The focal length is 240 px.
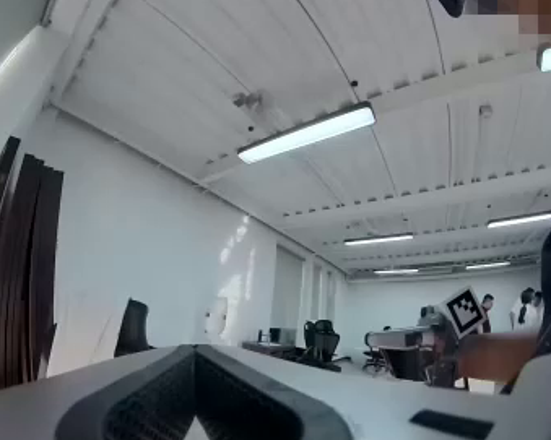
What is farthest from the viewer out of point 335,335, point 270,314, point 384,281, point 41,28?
point 384,281

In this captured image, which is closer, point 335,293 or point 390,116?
point 390,116

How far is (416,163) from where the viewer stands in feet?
9.57

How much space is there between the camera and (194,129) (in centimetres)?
244.6

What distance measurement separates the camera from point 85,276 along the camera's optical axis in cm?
177.0

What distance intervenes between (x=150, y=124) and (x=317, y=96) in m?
1.70

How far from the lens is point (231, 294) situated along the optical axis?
3.52m

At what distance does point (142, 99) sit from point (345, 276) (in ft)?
17.89

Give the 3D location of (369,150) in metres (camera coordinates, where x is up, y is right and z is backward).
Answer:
(0.754, 1.053, -2.770)

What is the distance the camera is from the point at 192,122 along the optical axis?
92.72 inches

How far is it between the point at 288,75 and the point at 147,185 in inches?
73.97

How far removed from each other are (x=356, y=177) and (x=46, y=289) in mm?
3410

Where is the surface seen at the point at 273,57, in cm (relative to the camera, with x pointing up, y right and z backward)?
(122.2, 5.3, -173.4)

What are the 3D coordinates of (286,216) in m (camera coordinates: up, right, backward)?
(0.059, 0.208, -4.565)

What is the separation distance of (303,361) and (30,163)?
383.6 cm

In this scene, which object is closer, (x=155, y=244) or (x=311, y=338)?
(x=155, y=244)

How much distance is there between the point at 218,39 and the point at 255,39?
0.878 ft

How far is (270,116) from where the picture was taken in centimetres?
231.2

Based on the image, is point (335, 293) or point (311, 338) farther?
point (335, 293)

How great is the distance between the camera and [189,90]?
1.96 metres

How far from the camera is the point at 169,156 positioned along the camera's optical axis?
8.759 ft

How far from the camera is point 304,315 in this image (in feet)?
17.38

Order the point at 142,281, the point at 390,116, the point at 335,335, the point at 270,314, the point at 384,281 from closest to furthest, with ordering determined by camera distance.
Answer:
the point at 390,116 < the point at 142,281 < the point at 335,335 < the point at 270,314 < the point at 384,281
